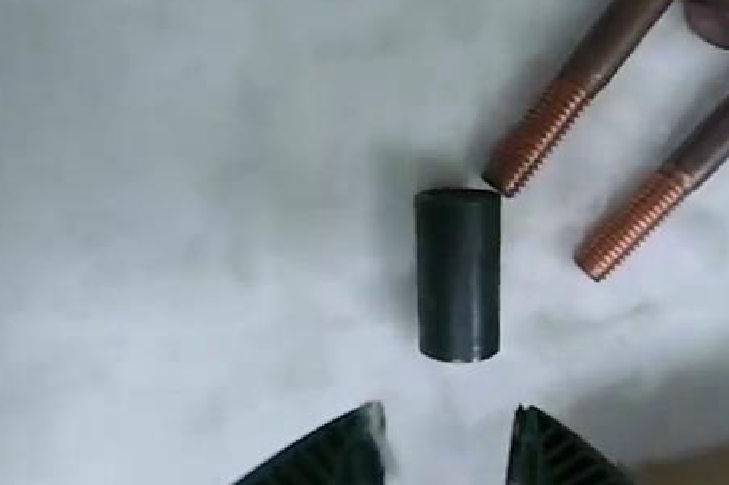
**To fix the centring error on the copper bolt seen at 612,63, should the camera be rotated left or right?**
Right

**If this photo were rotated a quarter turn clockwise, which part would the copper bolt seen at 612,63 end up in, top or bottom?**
Bottom

